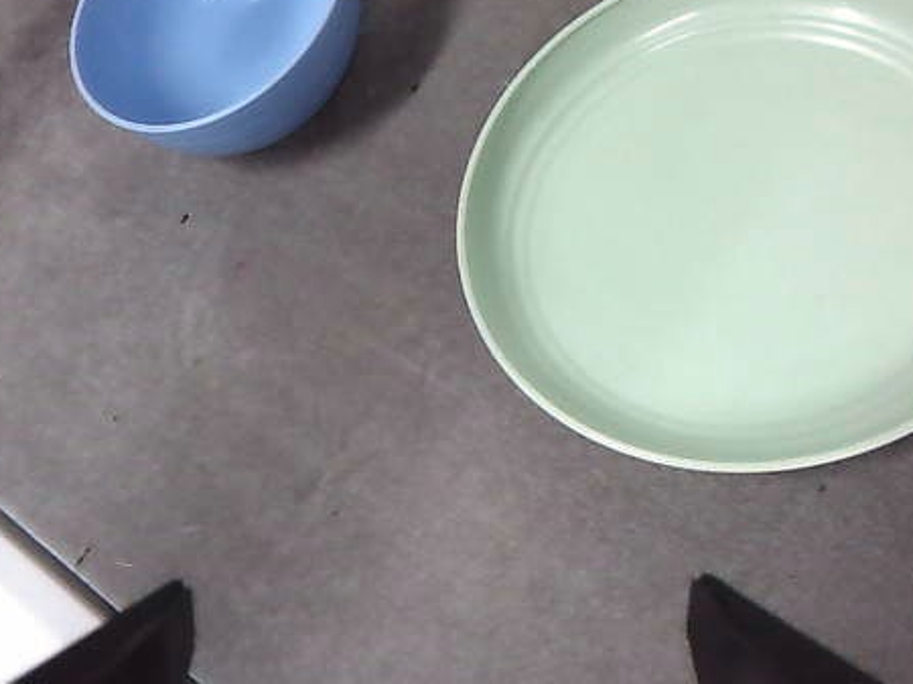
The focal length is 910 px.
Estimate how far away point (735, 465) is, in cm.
29.0
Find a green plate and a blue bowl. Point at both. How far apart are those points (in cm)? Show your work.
Green plate: pixel (763, 199), depth ~ 33.4 cm
Blue bowl: pixel (214, 25), depth ~ 45.7 cm
Gap in the image plane ~ 25.6 cm
Depth gap = 45.7 - 33.4 = 12.3 cm
Distance = sqrt(gap in the image plane**2 + depth gap**2) = sqrt(25.6**2 + 12.3**2) = 28.4 cm
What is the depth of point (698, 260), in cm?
33.5
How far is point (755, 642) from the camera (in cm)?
10.1
